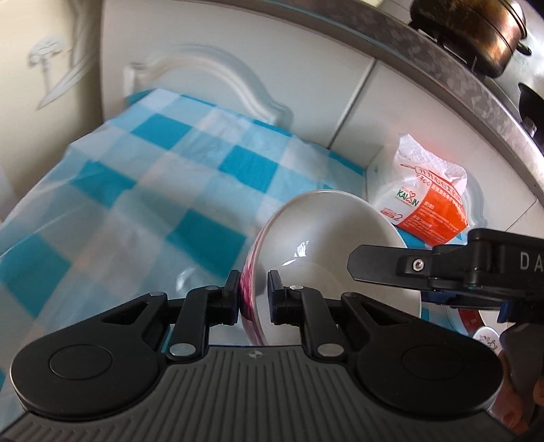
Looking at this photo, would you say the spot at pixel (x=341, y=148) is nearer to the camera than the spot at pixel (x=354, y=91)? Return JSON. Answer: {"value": false}
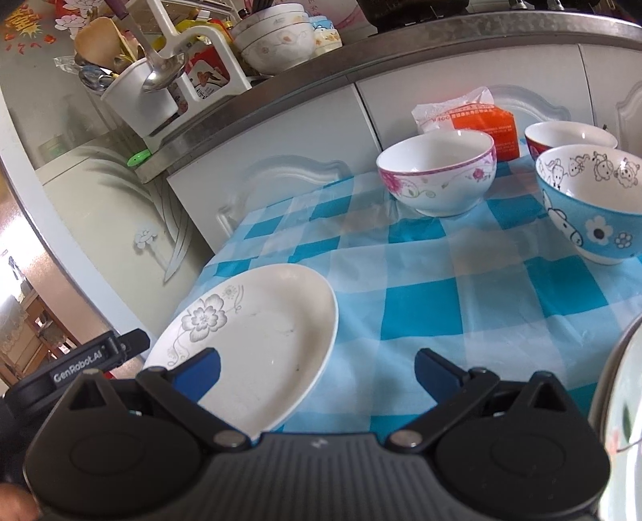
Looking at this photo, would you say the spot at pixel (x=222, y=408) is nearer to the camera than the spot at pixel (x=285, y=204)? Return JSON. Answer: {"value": true}
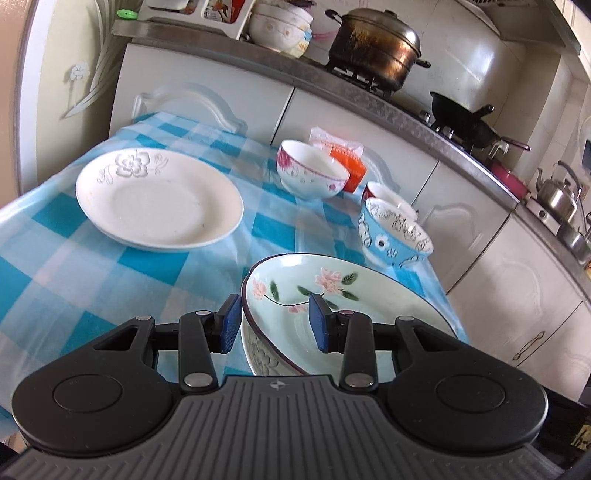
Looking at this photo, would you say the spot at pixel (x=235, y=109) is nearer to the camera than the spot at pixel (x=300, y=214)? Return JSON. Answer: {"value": false}
